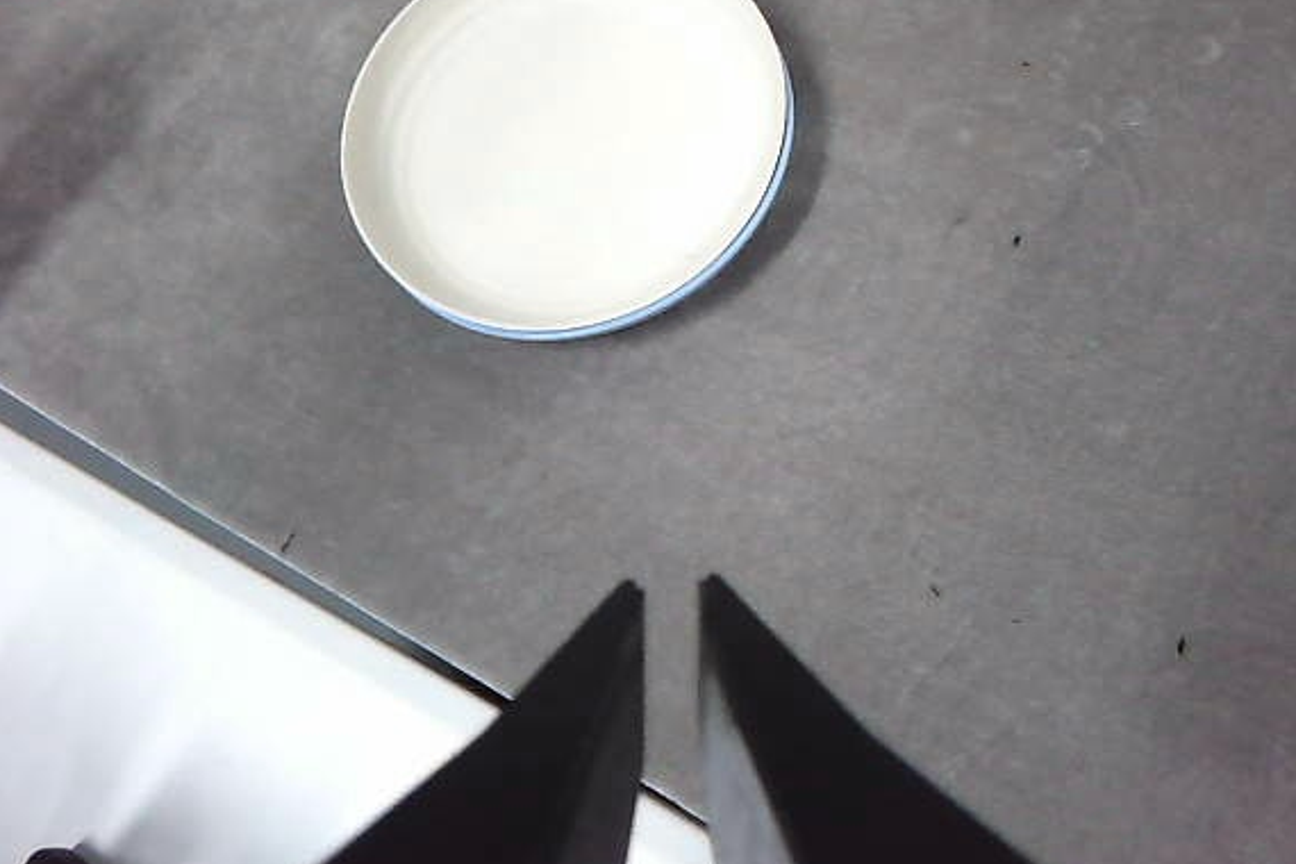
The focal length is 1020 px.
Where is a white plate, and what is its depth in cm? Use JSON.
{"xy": [565, 142], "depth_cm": 47.6}
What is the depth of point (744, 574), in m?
0.392
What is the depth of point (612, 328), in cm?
42.1
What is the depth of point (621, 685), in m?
0.097
